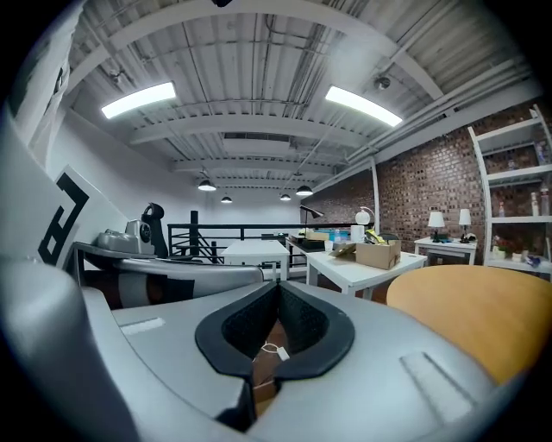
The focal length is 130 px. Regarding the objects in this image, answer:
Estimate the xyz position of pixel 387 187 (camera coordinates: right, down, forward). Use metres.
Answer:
(2.363, -0.634, 2.273)

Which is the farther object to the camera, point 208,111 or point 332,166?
point 332,166

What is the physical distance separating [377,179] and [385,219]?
94.1cm

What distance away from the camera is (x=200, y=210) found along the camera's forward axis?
4.944 metres

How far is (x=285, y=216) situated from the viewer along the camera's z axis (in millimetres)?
5537

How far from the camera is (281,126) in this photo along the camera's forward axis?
2059mm

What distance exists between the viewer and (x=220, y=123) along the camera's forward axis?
1875mm

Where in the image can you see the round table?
(483, 311)

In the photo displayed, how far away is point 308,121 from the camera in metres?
2.138

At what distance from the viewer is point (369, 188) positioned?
2.808m

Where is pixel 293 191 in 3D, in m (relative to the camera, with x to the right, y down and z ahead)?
(0.685, -1.138, 5.586)

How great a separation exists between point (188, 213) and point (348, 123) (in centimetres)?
570.8

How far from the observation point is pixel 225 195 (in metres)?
5.136

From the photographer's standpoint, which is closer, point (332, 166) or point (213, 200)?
point (332, 166)

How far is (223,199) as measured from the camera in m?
4.947

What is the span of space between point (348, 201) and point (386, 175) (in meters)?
1.443

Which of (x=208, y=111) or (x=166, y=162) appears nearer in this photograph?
(x=208, y=111)

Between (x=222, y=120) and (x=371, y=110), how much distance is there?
89.82 inches
